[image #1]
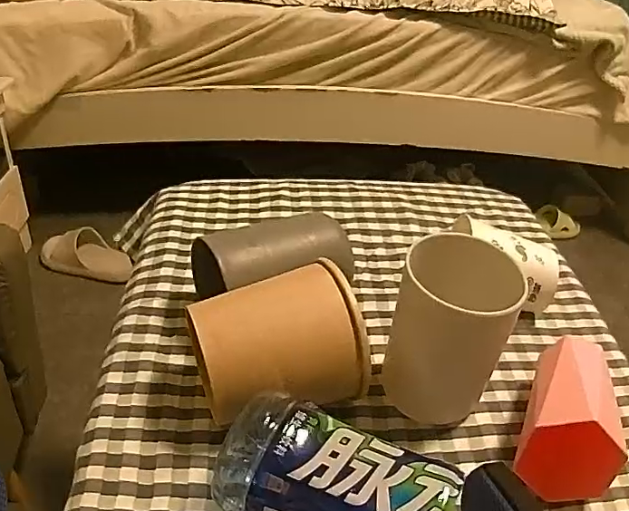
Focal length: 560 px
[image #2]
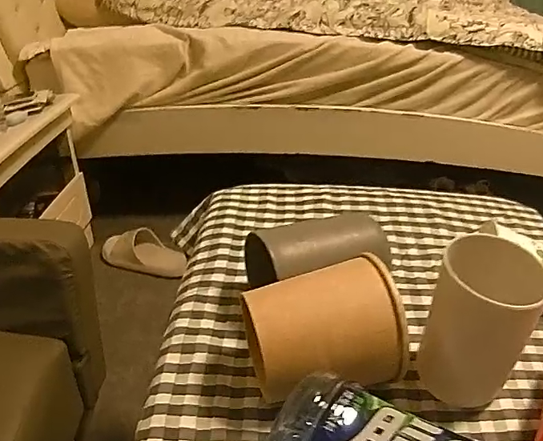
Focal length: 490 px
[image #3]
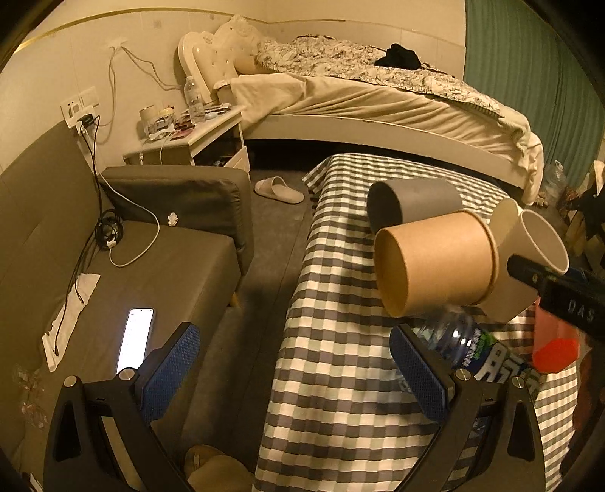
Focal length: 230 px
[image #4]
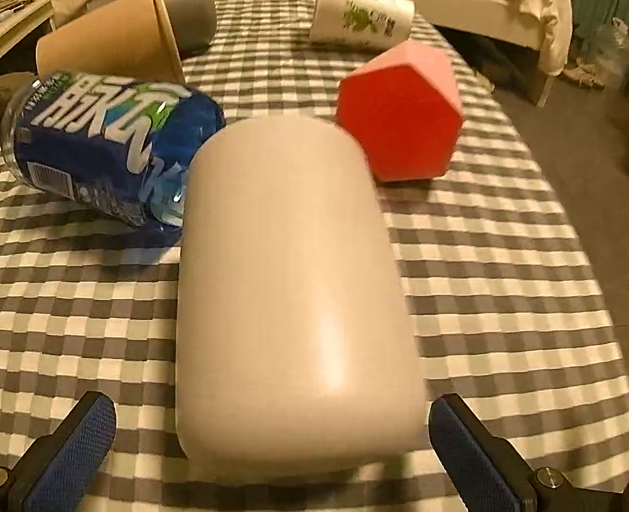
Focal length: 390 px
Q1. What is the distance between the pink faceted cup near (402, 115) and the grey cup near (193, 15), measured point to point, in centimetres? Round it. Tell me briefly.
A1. About 21 centimetres, straight-line.

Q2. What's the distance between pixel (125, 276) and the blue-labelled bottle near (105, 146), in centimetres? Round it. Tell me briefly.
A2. About 6 centimetres.

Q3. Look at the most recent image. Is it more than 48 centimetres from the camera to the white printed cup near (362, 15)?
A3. no

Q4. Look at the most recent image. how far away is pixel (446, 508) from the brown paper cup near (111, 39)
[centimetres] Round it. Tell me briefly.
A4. That's roughly 28 centimetres.

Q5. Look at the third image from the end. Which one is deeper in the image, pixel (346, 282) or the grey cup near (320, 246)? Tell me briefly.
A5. Looks like the grey cup near (320, 246).

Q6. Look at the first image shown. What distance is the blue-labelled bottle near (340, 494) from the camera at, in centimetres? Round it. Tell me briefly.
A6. It's about 22 centimetres away.

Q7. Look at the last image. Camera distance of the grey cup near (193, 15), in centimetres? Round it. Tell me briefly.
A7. Estimated at 26 centimetres.

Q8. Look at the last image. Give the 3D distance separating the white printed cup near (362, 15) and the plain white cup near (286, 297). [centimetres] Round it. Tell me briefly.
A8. Estimated: 27 centimetres.

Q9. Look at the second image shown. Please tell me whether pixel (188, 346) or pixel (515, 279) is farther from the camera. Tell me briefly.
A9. The more distant is pixel (188, 346).

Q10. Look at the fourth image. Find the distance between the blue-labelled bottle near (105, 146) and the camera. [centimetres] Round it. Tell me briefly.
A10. It's roughly 13 centimetres from the lens.

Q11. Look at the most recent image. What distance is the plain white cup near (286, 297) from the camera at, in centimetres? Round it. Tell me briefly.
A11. That's 9 centimetres.

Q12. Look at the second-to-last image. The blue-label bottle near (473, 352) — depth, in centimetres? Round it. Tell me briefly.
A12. 10 centimetres, roughly.

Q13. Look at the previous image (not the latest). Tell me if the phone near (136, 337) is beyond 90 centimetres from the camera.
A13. no

